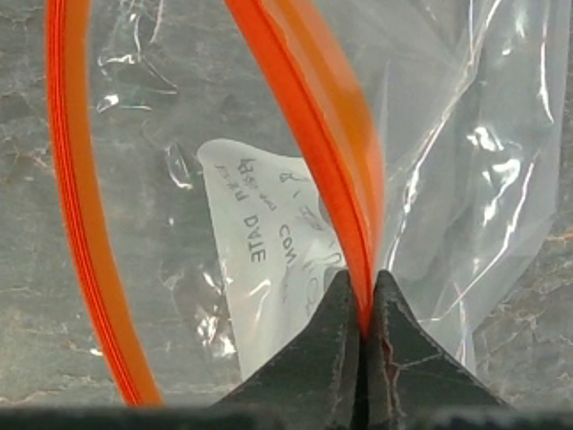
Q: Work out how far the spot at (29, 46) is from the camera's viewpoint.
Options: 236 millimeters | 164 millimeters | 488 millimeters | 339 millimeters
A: 236 millimeters
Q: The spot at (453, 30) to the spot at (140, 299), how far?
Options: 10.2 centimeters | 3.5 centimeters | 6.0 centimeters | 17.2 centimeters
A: 17.2 centimeters
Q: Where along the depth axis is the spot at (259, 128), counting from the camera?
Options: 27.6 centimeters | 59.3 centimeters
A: 27.6 centimeters
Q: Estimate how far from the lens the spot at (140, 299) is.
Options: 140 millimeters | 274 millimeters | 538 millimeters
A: 274 millimeters
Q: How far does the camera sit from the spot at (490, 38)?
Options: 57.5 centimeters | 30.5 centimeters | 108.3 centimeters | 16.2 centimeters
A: 30.5 centimeters
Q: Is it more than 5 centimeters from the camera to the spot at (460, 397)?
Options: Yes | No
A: Yes
